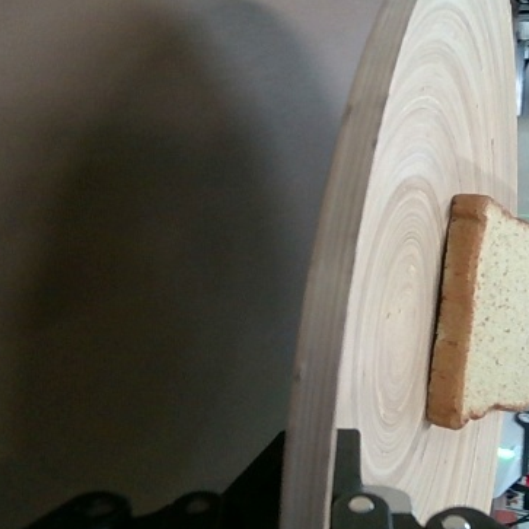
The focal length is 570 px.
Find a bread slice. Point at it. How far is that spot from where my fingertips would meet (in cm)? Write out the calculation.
Where the fingertips would meet: at (311, 461), depth ~ 16.4 cm
Bread slice: at (499, 318), depth ~ 27.6 cm
Ahead = object depth - fingertip depth = 27.6 - 16.4 = 11.2 cm
Right of the fingertips ~ 8.5 cm
Down from the fingertips ~ -2.8 cm
Total distance = sqrt(ahead**2 + right**2 + down**2) = sqrt(11.2**2 + 8.5**2 + (-2.8)**2) = 14.3 cm
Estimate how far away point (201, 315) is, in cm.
21.6
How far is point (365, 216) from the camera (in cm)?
11.5
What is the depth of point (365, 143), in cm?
12.0
